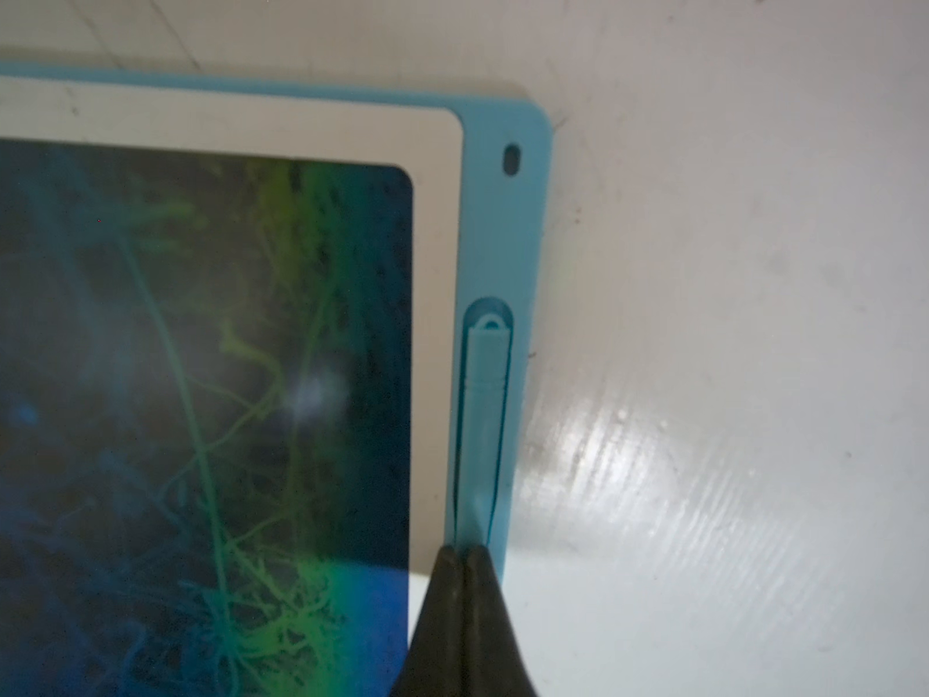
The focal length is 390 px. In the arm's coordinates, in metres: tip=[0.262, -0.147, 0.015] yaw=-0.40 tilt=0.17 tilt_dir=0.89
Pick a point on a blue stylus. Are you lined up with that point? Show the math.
Blue stylus: pixel (483, 422)
Going straight down, the gripper lands at: (462, 555)
Error right in the picture ≈ 0.004 m
Error up in the picture ≈ 0.036 m
Picture right, in the arm's axes = (cos(yaw), sin(yaw)) = (cos(-0.40), sin(-0.40)) = (0.921, -0.389)
Picture up, in the arm's axes = (-sin(yaw), cos(yaw)) = (0.389, 0.921)
Move = error right × picture right + error up × picture up = 0.004 × (0.921, -0.389) + 0.036 × (0.389, 0.921) = (0.018, 0.032) m
New position = tip + move = (0.262, -0.147) + (0.018, 0.032) = (0.280, -0.115) m
Distance to move = √(0.018² + 0.032²) = 0.037 m
Lined up (within 0.02 m)? 0.037 ≥ 0.02, so no
